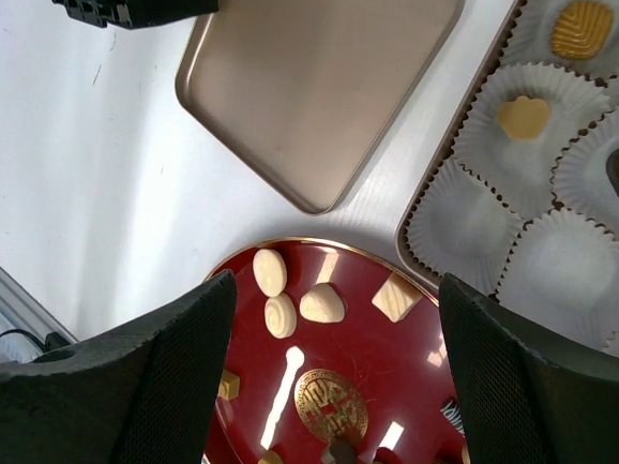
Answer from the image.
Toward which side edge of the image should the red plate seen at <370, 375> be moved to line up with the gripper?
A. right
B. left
B
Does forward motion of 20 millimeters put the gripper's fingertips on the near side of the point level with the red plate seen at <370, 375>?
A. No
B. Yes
B
